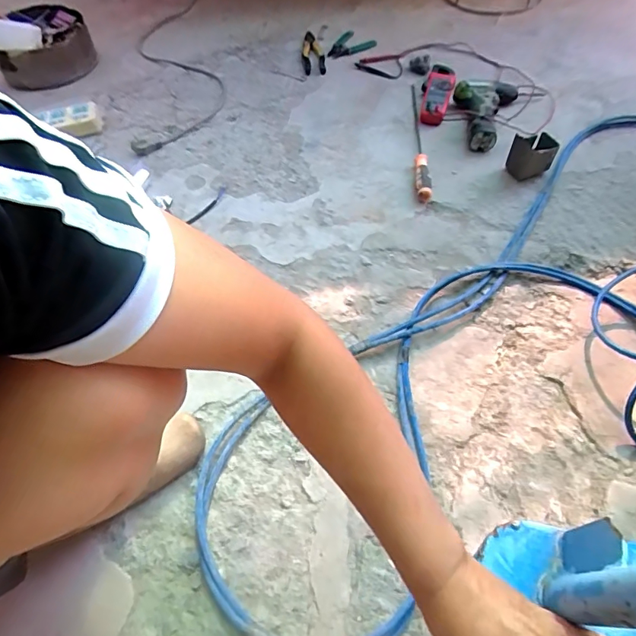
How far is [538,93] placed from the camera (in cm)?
98.8

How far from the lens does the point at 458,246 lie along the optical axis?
78.2 centimetres

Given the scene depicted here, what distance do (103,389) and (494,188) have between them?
2.695ft

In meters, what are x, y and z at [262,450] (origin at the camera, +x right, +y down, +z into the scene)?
(-0.075, 0.179, 0.599)

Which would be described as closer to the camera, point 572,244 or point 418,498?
point 418,498

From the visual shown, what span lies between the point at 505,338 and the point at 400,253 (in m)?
0.224

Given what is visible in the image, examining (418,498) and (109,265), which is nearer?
(109,265)

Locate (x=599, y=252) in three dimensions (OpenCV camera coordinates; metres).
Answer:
(0.475, -0.110, 0.751)

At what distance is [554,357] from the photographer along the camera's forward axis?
0.650 metres

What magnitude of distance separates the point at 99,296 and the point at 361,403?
7.26 inches

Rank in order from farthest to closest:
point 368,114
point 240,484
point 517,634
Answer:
1. point 368,114
2. point 240,484
3. point 517,634

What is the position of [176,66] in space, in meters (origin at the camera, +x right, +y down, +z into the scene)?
(-0.356, -0.633, 1.119)

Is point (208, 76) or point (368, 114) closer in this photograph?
point (368, 114)

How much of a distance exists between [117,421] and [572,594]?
322 millimetres

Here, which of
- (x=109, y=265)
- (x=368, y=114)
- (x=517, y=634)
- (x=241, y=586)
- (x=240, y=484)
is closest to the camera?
(x=109, y=265)

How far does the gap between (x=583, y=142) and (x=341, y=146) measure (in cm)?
49.4

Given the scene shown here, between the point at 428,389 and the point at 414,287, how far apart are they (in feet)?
0.608

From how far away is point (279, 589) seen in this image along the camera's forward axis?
51.2cm

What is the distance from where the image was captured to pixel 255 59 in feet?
3.755

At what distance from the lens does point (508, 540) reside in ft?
1.238

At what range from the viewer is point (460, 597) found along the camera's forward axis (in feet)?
1.016

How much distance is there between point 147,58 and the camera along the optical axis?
3.790ft

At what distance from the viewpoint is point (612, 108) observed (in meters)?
1.001
